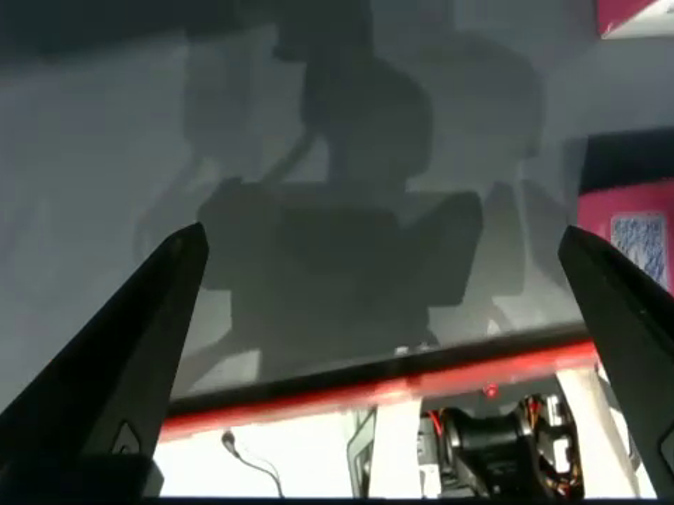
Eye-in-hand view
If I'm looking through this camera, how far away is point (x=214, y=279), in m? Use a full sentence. Point (x=214, y=279) has a depth from the camera of 0.176m.
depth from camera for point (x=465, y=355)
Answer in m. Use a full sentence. The scene depth at point (x=465, y=355) is 0.174m.
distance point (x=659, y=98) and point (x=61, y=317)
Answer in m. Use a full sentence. The Euclidean distance from point (x=659, y=98) to point (x=61, y=317) measures 0.241m.
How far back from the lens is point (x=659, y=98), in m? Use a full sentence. Point (x=659, y=98) lies at roughly 0.170m from the camera.
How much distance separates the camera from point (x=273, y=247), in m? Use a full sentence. From the lens, point (x=273, y=247) is about 0.175m away.
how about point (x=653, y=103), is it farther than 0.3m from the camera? nope
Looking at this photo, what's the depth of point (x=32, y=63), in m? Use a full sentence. The scene depth at point (x=32, y=63) is 0.177m.
